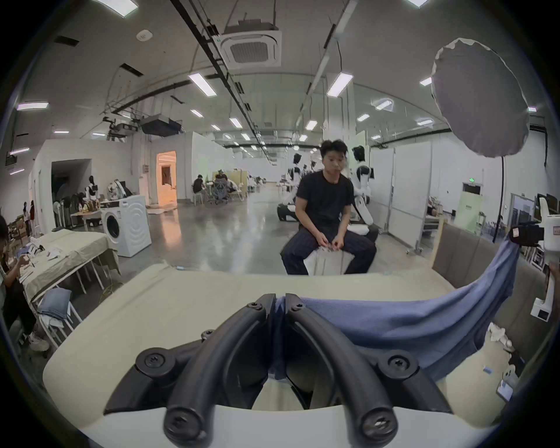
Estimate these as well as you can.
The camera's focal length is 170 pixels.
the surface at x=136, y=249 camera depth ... 1.83 meters
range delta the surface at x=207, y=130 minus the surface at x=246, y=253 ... 3.89 meters
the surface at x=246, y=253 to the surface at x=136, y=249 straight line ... 1.73 meters
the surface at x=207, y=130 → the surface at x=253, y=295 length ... 7.77 meters
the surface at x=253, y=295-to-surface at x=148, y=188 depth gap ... 4.75 meters
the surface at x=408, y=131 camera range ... 4.99 meters
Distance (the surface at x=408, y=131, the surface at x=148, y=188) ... 11.39 meters
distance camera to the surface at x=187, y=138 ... 5.25 meters
